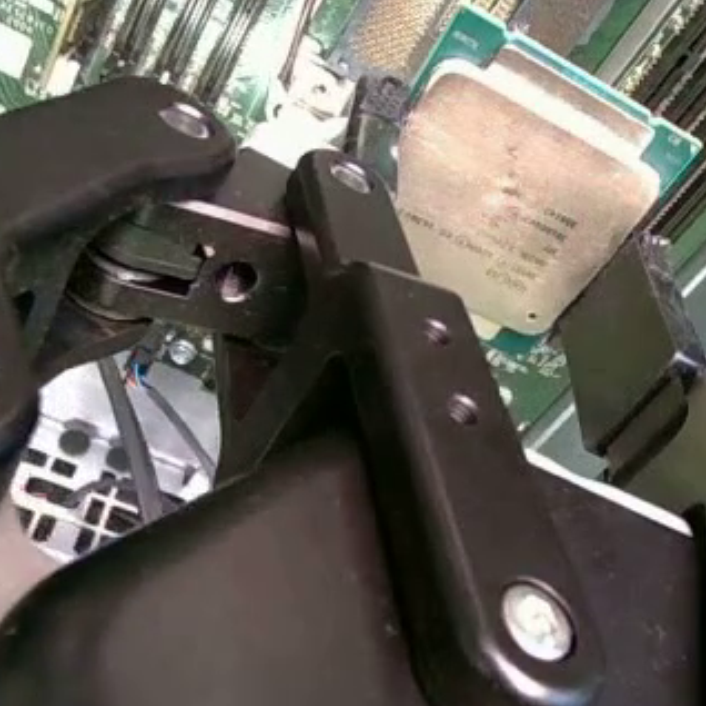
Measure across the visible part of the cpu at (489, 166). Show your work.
True size: about 4.4 cm
Edges: (404, 114), (618, 246)
Size in the image = sqrt((618 - 404)^2 + (246 - 114)^2) = 251 px
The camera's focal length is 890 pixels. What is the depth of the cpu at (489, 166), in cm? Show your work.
Distance = focal length * true size / size in the image = 890 * 4.4 / 251 = 15.6 cm
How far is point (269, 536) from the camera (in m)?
0.068
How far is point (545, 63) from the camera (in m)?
0.136
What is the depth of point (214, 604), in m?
0.061
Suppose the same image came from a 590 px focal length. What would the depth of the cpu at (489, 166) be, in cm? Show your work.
Distance = focal length * true size / size in the image = 590 * 4.4 / 251 = 10.3 cm
